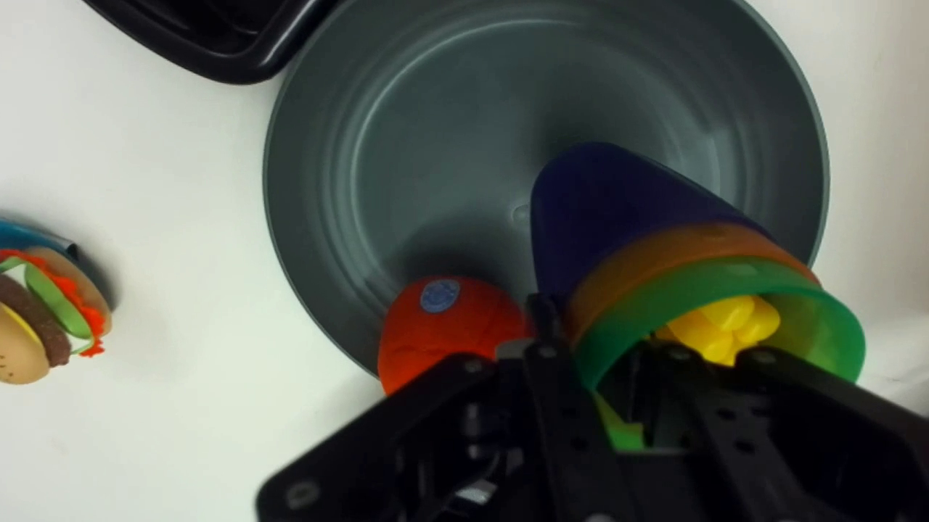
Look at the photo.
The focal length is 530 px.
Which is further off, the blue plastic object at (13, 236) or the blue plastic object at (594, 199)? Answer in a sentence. The blue plastic object at (13, 236) is the farther one.
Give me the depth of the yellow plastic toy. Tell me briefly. Roughly 0.152 m.
